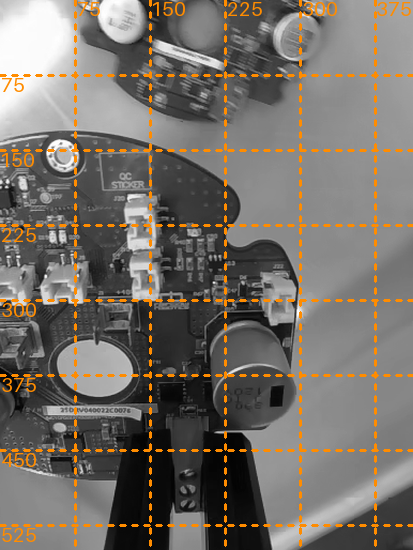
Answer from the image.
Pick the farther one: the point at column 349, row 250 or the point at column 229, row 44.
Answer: point at column 349, row 250
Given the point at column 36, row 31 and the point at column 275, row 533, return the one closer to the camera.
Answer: point at column 36, row 31
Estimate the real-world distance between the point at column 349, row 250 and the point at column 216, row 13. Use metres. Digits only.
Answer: 0.128
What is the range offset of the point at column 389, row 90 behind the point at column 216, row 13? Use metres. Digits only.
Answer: 0.026
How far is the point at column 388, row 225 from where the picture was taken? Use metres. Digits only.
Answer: 0.213
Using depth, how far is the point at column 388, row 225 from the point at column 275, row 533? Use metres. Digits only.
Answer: 0.162
